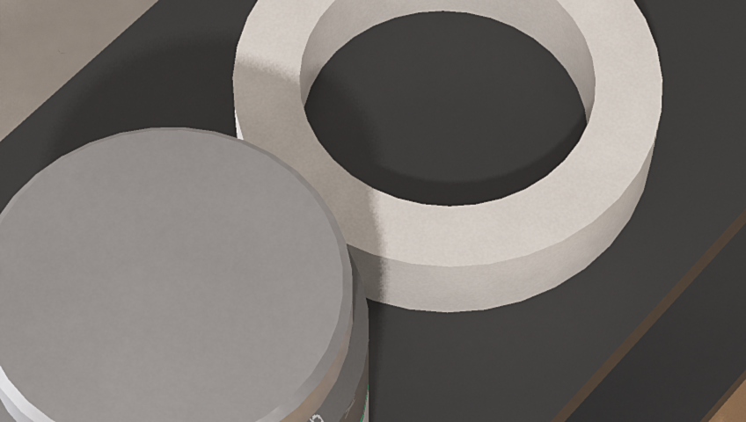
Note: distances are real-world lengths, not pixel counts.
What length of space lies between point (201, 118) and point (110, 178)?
0.123 metres

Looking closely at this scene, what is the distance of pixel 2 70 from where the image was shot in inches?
90.66

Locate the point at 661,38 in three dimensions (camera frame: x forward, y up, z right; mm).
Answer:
(637, 47, 78)

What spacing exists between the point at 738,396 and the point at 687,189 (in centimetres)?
49.2

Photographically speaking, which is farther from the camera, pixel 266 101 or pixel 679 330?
pixel 679 330

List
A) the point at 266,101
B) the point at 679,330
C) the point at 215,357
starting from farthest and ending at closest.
the point at 679,330 > the point at 266,101 > the point at 215,357

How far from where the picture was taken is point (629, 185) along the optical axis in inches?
23.07

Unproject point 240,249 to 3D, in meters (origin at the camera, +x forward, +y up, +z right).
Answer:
(0.493, -0.008, -0.028)

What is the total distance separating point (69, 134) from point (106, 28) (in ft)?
5.660

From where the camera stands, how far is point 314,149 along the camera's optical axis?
590mm

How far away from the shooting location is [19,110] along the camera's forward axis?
228.0 cm

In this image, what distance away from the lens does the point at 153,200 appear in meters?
0.499

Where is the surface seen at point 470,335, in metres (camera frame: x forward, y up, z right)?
(0.591, -0.031, 0.025)

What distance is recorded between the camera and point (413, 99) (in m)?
0.627

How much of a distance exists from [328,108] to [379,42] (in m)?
0.025

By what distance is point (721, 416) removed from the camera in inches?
42.66

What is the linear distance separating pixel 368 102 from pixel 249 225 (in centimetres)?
13.6

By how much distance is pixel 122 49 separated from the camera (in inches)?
24.97

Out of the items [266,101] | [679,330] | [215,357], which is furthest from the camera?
[679,330]

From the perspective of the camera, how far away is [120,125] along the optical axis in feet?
2.041

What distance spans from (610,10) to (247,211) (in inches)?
6.05

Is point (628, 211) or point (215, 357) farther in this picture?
point (628, 211)

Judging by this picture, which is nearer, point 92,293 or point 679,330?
point 92,293
